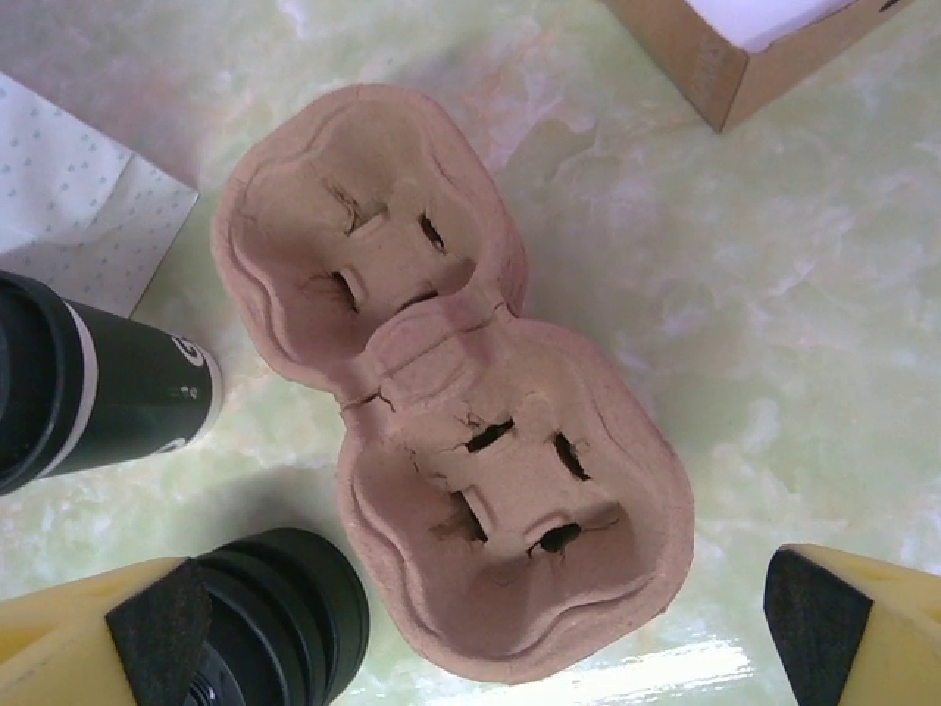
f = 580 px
How far must I translate sideways so my jaws align with the cup @ x=103, y=389? -> Left 0.148 m
How far does the hand have to reach forward to get level with the cup @ x=103, y=389? -> 0.128 m
